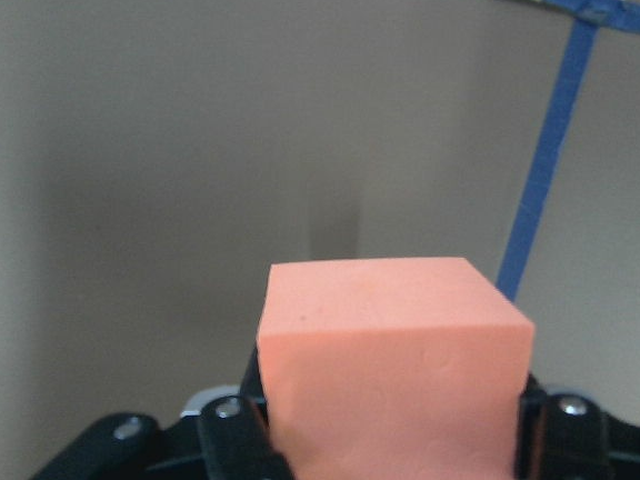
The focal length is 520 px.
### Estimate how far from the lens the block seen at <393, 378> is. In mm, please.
114

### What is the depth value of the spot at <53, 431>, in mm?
210

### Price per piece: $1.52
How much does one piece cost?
One piece costs $1.52.

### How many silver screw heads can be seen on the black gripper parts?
Three

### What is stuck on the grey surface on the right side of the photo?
Strips of blue tape

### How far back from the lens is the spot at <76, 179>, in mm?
184

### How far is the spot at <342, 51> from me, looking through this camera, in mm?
177

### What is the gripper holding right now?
A pinkish-orange block

